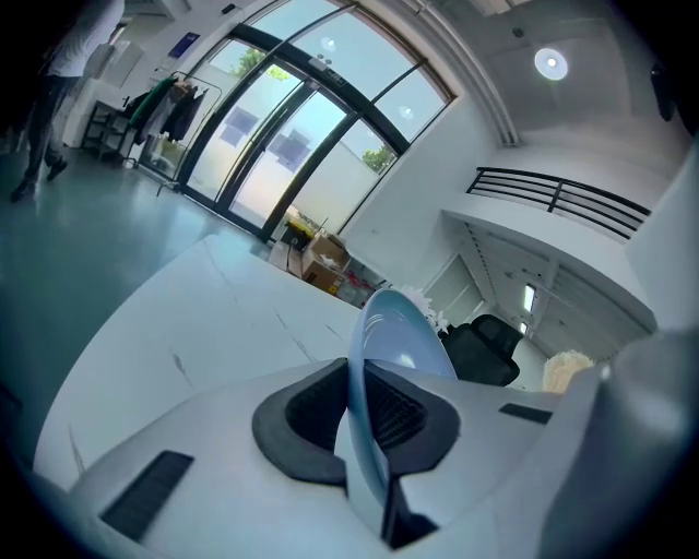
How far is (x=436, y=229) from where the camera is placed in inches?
110.34

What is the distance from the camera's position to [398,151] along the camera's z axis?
7.300ft

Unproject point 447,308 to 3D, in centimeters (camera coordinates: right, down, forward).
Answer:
(272.6, 84.6, 417.8)

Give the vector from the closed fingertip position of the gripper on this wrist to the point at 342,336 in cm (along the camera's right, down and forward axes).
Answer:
(-2.5, 8.3, 26.0)

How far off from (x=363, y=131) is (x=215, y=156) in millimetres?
2156

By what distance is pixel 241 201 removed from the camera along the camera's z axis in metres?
1.981

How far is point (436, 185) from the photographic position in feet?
7.827

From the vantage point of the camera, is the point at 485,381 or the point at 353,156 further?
the point at 353,156

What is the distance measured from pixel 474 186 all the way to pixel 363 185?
214.0 cm

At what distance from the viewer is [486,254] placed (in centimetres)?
311.7

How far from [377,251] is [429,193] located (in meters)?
1.345

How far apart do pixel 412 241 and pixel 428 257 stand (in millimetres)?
569

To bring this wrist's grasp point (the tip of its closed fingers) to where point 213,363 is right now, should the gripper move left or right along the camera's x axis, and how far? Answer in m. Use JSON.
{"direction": "left", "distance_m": 0.162}

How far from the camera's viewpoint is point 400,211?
2.464 meters

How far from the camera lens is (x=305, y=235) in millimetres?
2159

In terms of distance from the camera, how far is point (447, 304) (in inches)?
160.49

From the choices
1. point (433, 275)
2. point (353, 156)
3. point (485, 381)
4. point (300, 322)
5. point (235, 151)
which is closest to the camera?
point (300, 322)

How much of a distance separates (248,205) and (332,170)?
1329 mm

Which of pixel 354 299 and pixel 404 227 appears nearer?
pixel 354 299

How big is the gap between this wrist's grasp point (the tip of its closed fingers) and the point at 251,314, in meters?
0.213

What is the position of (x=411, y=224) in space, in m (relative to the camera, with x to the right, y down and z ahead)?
(1.039, -0.914, 2.616)

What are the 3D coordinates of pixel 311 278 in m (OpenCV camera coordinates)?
(-0.417, 0.007, 1.787)

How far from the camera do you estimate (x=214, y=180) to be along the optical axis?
170.5cm

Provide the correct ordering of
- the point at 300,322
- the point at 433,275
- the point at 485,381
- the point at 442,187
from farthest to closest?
the point at 433,275, the point at 442,187, the point at 485,381, the point at 300,322

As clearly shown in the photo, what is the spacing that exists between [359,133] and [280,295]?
2.802m

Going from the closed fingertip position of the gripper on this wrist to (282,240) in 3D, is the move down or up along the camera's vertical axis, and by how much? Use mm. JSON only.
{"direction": "up", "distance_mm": 562}
